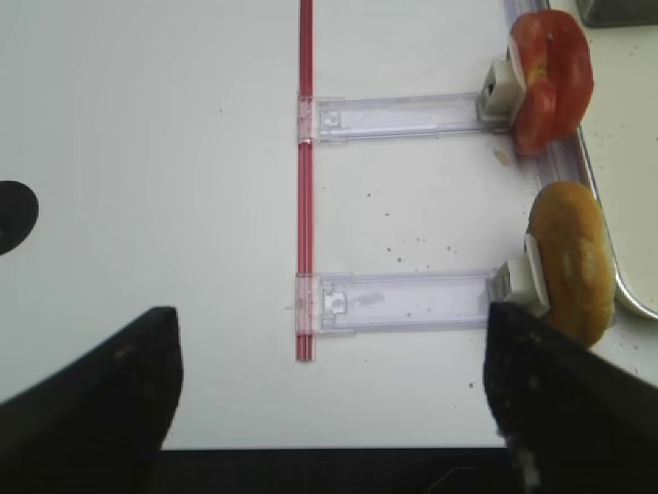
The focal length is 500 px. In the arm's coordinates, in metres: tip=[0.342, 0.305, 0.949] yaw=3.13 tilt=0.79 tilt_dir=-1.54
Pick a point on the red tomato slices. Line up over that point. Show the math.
Red tomato slices: pixel (551, 76)
Where the gripper would land: (343, 403)
Error right in the picture: about 0.132 m
Error up in the picture: about 0.185 m
Picture right, in the arm's axes = (cos(yaw), sin(yaw)) = (cos(3.13), sin(3.13)) = (-1.000, 0.012)
Picture up, in the arm's axes = (-sin(yaw), cos(yaw)) = (-0.012, -1.000)
Move = error right * picture right + error up * picture up = 0.132 * (-1.000, 0.012) + 0.185 * (-0.012, -1.000) = (-0.134, -0.183) m
New position = tip + move = (0.342, 0.305) + (-0.134, -0.183) = (0.208, 0.122) m
Distance to move = sqrt((-0.134)^2 + (-0.183)^2) = 0.227 m
Lined up to begin with (within 0.02 m)? 0.227 >= 0.02, so no
